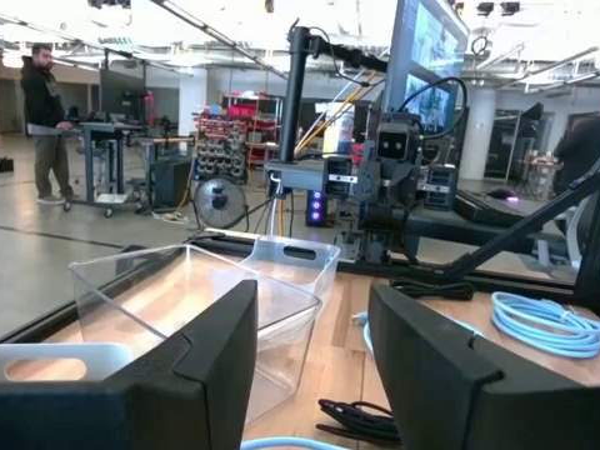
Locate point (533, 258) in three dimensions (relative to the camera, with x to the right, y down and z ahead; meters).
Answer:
(0.403, 0.058, 0.721)

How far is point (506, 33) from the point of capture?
3.749 m

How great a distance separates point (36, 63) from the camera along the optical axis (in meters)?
3.214

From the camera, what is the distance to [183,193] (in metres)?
3.672

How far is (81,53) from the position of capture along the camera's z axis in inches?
164.69

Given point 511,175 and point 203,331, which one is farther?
point 511,175

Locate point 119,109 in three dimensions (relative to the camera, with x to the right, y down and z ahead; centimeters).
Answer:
(-178.0, -113.7, 387.8)

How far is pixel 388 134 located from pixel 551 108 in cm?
400.9

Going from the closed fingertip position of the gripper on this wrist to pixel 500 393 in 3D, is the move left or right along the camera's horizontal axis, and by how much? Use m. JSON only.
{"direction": "right", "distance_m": 0.023}

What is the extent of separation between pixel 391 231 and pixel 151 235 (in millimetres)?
2613

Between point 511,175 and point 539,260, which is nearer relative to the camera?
point 539,260

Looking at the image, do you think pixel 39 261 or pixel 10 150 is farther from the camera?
pixel 10 150

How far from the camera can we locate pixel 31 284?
2.173m

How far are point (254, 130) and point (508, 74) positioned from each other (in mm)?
2416

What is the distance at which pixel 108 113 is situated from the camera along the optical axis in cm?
381.6

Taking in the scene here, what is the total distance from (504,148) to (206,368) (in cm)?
416.2

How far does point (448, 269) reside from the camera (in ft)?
2.029

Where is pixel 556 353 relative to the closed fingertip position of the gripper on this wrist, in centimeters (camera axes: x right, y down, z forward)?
(26.4, 11.4, 32.5)

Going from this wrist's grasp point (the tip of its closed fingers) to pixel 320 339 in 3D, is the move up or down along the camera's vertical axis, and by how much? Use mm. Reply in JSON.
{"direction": "down", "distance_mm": 99}

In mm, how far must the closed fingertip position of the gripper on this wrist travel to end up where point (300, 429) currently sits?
241

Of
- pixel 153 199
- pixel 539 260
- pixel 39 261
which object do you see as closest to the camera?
pixel 539 260

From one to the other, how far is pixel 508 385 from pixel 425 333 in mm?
19

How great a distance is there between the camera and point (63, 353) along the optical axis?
0.986 ft

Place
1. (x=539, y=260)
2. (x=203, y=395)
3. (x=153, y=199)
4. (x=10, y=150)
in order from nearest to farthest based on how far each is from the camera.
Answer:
(x=203, y=395) → (x=539, y=260) → (x=153, y=199) → (x=10, y=150)

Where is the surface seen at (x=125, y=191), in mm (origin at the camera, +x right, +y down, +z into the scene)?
(-1729, -327, 3906)

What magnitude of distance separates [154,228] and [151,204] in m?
0.559

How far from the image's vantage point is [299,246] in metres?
0.615
